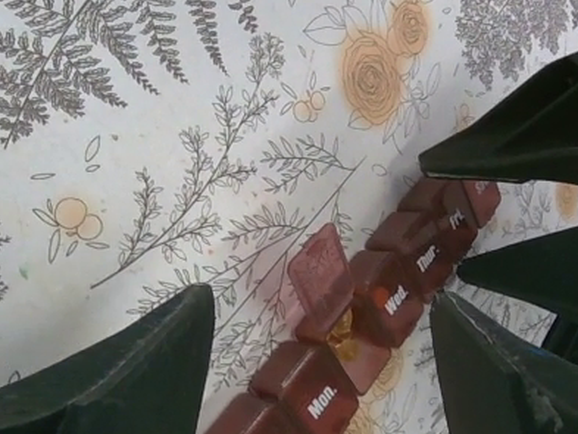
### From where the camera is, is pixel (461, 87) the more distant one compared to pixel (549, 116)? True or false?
True

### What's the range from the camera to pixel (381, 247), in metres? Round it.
Roughly 0.26m

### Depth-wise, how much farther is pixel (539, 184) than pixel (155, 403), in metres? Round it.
Roughly 0.28m

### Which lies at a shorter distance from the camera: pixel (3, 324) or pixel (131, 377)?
Pixel (131, 377)

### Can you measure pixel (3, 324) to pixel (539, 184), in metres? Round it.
Roughly 0.33m

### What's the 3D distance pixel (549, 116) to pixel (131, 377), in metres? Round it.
Roughly 0.21m

